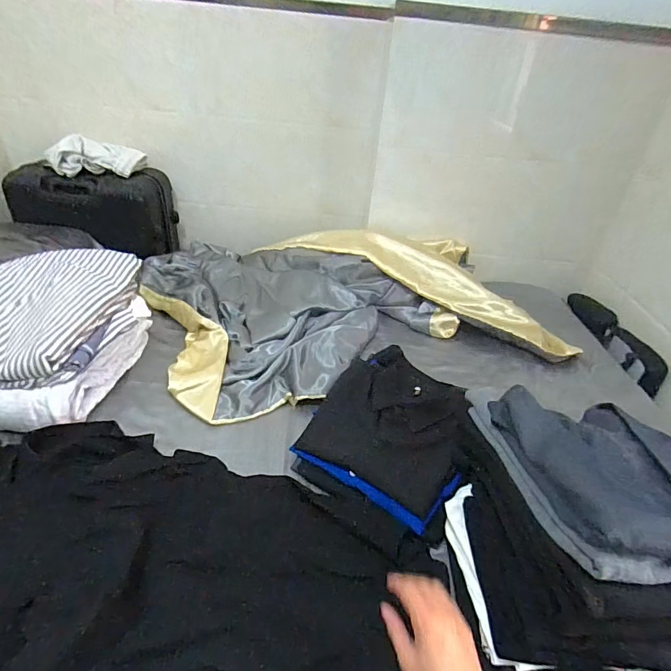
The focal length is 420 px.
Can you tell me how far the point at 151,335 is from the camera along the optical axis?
1043 millimetres

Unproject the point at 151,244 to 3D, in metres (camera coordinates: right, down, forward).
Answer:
(-0.645, -0.319, 1.479)

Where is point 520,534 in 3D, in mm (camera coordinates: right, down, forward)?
(229, 246, 524)

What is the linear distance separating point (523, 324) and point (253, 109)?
1182 mm

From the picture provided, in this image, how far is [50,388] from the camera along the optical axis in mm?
733

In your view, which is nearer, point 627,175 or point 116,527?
point 116,527

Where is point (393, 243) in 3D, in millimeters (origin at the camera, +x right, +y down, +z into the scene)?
(170, -268, 1228)

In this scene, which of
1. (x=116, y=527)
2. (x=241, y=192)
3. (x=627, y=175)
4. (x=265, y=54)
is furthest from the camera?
(x=241, y=192)

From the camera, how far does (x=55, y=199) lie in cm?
134.9

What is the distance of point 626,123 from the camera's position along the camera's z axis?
121.5 centimetres

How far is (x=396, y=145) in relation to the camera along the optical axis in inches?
49.68

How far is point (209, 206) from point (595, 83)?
133.8 centimetres

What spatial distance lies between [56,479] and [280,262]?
0.833 meters

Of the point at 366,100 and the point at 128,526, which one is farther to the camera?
the point at 366,100

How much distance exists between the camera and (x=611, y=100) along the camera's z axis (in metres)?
1.195

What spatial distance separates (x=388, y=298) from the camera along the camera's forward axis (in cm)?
118.3

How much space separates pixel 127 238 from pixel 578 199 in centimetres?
147.4

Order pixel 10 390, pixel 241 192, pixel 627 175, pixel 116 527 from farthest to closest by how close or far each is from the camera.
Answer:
pixel 241 192
pixel 627 175
pixel 10 390
pixel 116 527

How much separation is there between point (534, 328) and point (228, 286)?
84.4cm

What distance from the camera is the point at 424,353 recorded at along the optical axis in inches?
42.64

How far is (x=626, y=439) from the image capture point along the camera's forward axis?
0.558m

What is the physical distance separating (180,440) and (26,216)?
3.595 ft

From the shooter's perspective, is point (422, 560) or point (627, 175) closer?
point (422, 560)
